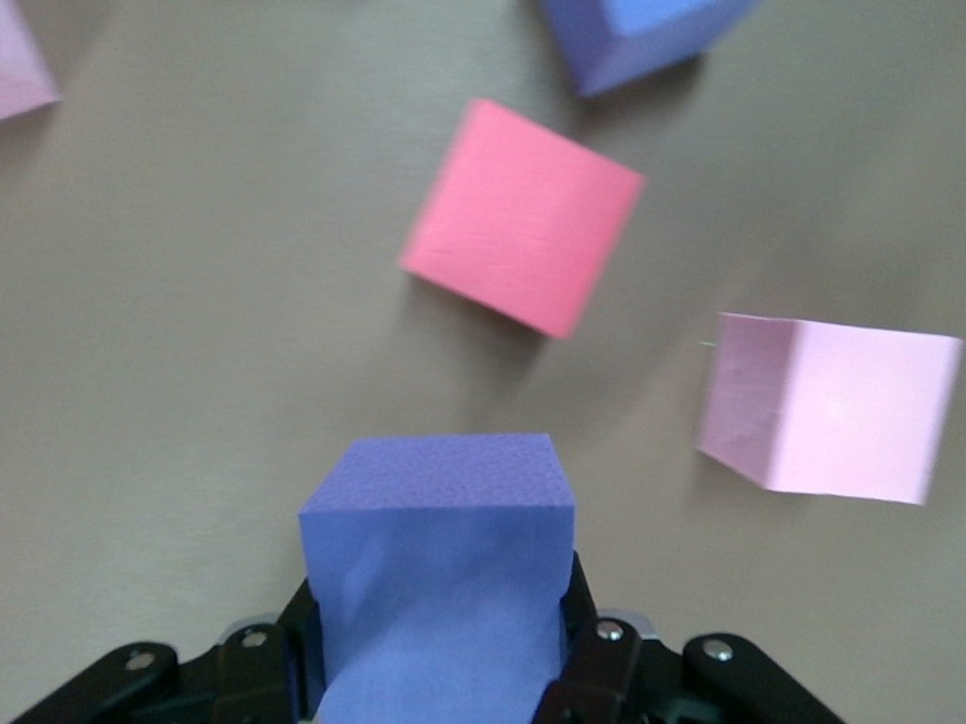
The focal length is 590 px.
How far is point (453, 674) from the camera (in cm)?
13.0
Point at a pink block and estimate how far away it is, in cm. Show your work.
Position in the image: (829, 404)
Endpoints: (818, 493), (837, 325)
Apparent span = √((837 - 818)² + (493 - 325)²) = 169 px
Physical span ≈ 6.2 cm
Distance from the camera = focal length · physical span / apparent span = 590 · 6.2 / 169 = 21.6 cm
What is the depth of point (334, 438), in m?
0.254
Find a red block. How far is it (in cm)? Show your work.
Position in the image: (521, 216)
Endpoints: (437, 180), (605, 262)
Apparent span = √((605 - 437)² + (262 - 180)²) = 187 px
Physical span ≈ 6.1 cm
Distance from the camera = focal length · physical span / apparent span = 590 · 6.1 / 187 = 19.2 cm
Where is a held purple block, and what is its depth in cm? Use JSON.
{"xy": [438, 530], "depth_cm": 12.6}
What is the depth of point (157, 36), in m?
0.226
